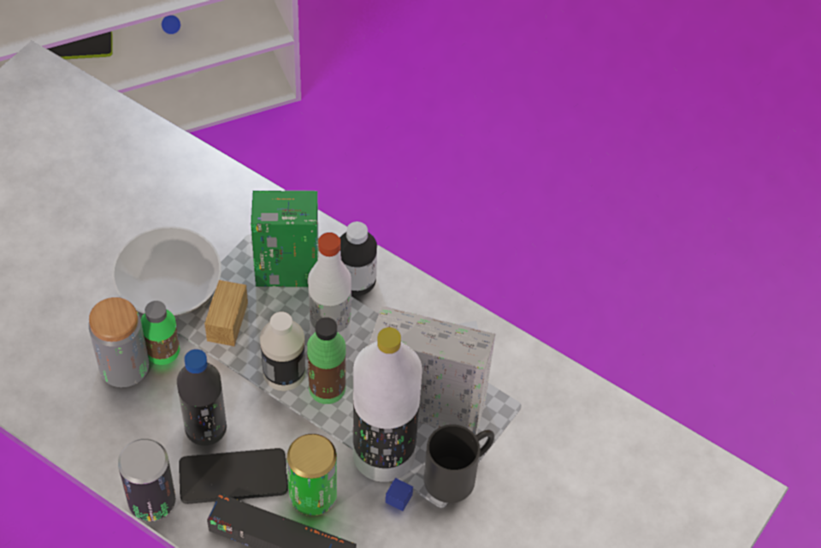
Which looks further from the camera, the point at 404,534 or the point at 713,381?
the point at 713,381

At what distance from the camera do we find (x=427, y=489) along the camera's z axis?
2197mm

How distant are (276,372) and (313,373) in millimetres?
59

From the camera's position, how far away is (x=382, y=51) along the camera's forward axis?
352.2 centimetres

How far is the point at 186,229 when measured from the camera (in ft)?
7.808

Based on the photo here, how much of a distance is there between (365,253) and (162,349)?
32.2 centimetres

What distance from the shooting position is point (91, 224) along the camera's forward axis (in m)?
2.435

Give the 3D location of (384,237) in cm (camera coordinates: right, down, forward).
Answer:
(-5.3, -7.4, 324.0)

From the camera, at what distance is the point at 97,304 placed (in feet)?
7.190

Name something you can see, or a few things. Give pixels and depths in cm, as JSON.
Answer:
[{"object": "bottle", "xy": [327, 362], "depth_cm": 217.5}]

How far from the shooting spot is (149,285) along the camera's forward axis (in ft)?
7.772

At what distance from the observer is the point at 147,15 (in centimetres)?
305.3

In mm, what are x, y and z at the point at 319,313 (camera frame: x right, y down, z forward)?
(-129, 56, 2252)

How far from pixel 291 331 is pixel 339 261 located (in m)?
0.119

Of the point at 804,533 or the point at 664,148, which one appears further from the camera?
the point at 664,148

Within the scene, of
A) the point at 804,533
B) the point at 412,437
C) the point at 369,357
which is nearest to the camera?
the point at 369,357

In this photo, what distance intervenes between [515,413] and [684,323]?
0.966 meters

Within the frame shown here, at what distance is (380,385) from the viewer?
6.577 ft
